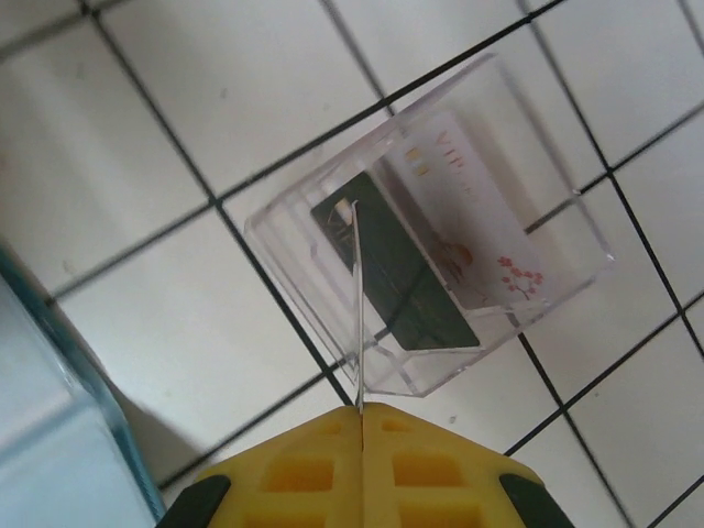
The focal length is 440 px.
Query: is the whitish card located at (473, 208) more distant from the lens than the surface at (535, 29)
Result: No.
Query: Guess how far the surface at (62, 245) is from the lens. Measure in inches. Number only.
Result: 7.6
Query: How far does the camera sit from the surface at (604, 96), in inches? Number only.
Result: 9.9
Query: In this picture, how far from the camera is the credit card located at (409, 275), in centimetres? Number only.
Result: 18.2
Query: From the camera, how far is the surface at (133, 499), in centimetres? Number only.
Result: 18.8
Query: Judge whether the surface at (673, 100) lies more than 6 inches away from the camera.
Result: Yes.
